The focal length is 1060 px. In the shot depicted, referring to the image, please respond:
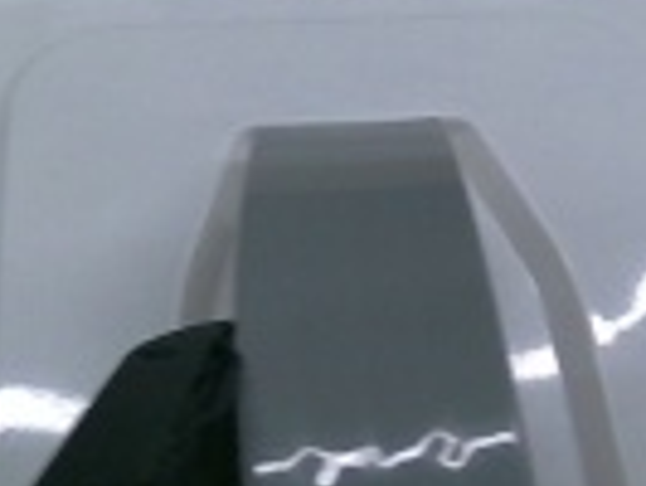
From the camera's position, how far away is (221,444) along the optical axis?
3.15 inches

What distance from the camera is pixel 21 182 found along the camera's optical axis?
0.493ft

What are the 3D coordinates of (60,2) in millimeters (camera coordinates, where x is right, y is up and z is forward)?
(-39, 36, 167)

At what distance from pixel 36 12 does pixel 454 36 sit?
0.063 m

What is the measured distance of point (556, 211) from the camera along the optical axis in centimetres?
15.1

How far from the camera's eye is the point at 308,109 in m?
0.159

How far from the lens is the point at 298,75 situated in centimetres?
16.2

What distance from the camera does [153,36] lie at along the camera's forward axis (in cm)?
16.4

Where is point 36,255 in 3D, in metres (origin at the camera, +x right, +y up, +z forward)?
(-0.038, -0.002, 0.145)

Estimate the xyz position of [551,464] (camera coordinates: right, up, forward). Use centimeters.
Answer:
(2.9, -2.8, 13.2)

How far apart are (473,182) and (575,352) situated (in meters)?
0.030

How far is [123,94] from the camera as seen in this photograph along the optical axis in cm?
15.8

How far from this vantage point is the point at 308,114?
0.519 feet

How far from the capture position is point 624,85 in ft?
0.538
